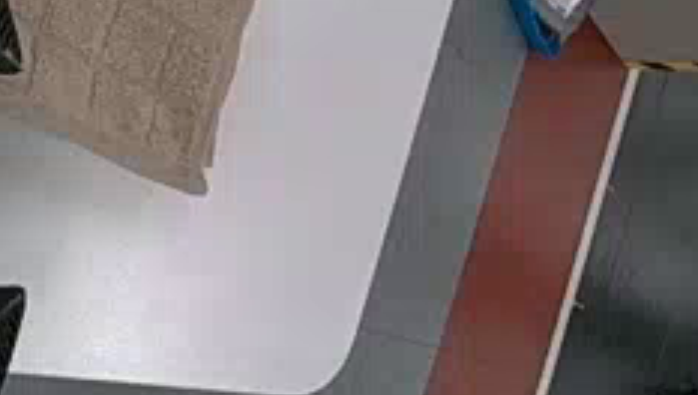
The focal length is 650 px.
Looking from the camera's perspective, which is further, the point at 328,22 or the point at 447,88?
the point at 447,88

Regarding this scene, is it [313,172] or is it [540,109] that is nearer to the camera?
[313,172]

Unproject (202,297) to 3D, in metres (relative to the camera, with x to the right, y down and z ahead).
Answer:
(-0.073, 0.050, 0.318)

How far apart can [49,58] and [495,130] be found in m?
2.01

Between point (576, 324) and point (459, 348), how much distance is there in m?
0.97

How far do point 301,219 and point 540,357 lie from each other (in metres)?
2.58

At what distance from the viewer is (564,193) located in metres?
2.64

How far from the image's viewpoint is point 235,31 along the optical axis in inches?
11.63

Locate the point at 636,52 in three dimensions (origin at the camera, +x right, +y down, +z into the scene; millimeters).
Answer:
(1115, -575, 2708)

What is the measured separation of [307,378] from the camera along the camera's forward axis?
1.268 ft

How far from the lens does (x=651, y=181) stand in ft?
11.18

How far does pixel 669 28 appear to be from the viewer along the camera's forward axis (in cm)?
246.9

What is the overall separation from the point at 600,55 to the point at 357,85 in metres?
2.54

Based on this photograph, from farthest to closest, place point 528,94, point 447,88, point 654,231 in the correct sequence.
point 654,231 → point 528,94 → point 447,88

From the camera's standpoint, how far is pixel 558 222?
2.65 metres

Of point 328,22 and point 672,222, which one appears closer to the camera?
point 328,22

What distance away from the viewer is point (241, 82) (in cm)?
31.8

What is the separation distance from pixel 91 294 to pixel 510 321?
7.700ft

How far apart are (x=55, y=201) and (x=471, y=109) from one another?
1.86 m

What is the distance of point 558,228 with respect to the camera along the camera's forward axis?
2.66 meters

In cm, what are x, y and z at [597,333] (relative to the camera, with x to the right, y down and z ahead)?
(112.5, 62.4, 319.2)

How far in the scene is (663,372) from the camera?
4.14 m

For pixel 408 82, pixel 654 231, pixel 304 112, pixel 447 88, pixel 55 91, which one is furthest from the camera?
pixel 654 231
